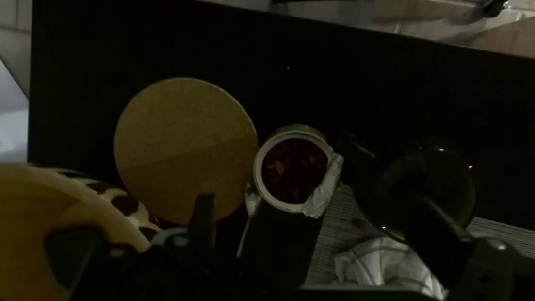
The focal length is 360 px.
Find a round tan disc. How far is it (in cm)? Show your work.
Position in the image: (185, 133)
Edges: (164, 219), (204, 81)
Size in pixels = √((204 − 164)² + (219 − 81)²) = 144 px
Actual size ≈ 17.9 cm
Depth = focal length × actual size / size in pixels = 360 × 17.9 / 144 = 44.7 cm
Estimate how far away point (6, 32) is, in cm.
121.3
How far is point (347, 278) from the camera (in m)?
0.435
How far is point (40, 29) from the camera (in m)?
0.433
